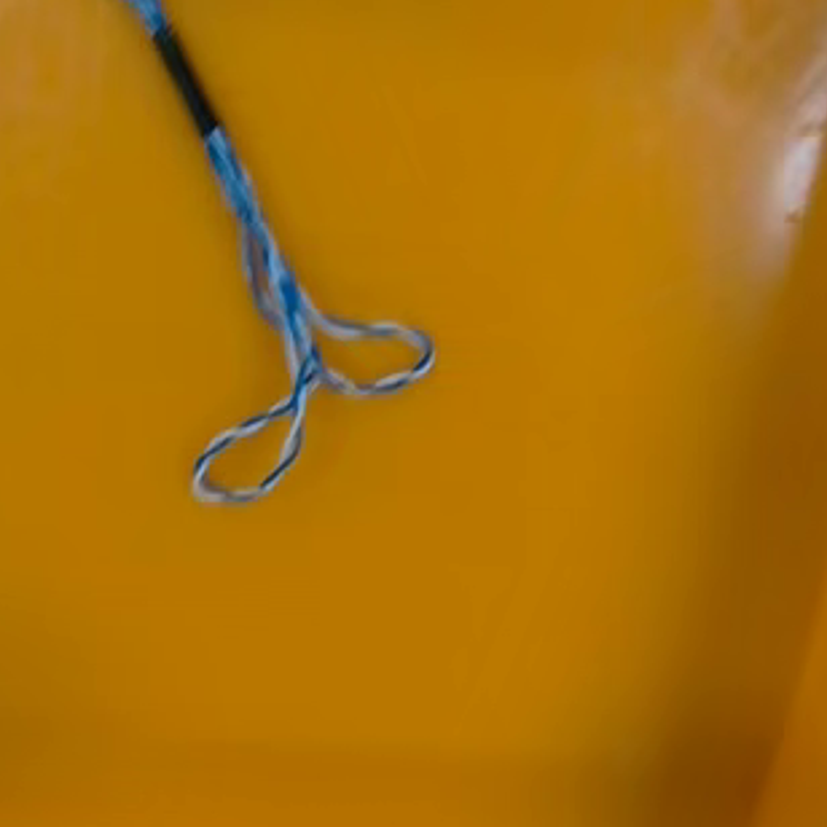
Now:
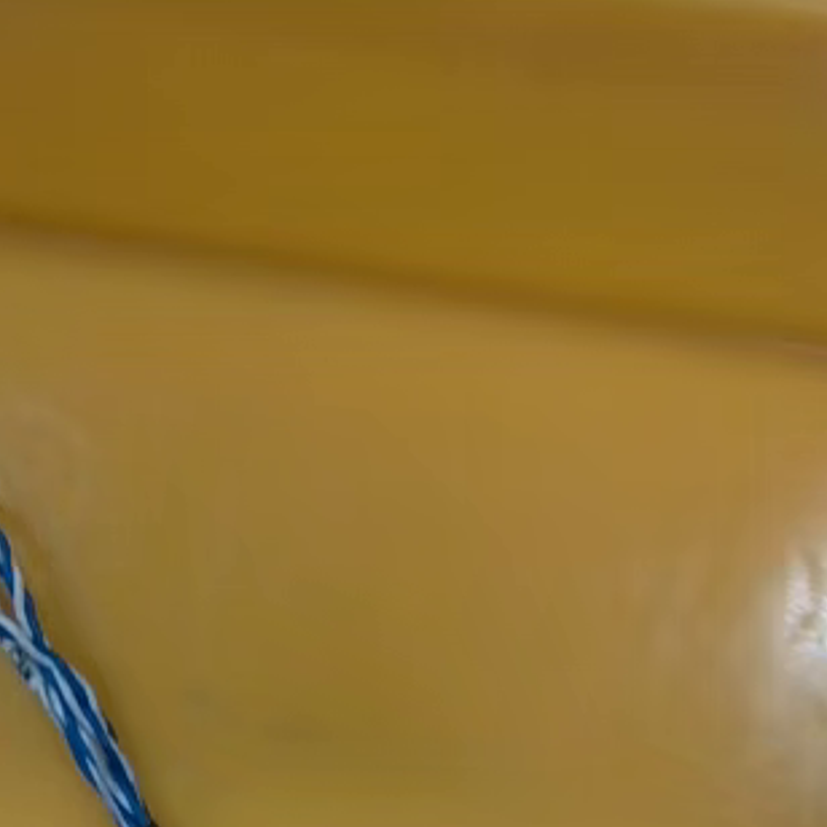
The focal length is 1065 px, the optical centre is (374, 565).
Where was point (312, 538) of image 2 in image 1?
out of view
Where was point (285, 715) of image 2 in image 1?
out of view
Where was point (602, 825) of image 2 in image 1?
[495, 31]
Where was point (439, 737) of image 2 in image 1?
out of view
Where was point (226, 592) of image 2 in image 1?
out of view
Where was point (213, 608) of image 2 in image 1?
out of view
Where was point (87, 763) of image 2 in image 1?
out of view
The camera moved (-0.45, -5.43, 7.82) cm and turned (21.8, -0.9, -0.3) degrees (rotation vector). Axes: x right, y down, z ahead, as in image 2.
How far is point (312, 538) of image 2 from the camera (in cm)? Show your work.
Match in image 1: out of view, so can't triangulate
Depth by eye ≈ 14.3 cm
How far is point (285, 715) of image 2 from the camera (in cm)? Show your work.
Match in image 1: out of view, so can't triangulate
Depth by eye ≈ 14.1 cm
